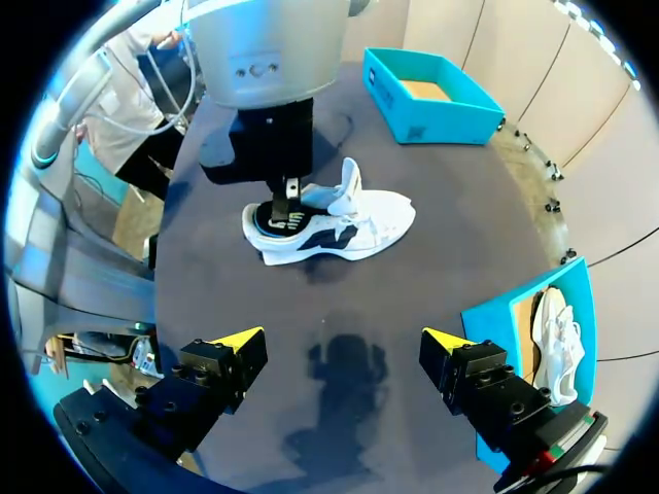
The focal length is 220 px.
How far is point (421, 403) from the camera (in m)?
0.302
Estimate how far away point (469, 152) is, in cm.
47.8
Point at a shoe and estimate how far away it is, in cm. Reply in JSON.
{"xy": [346, 221], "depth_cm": 31.8}
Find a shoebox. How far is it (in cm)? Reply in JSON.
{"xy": [430, 103], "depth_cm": 35.2}
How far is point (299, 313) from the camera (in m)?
0.357
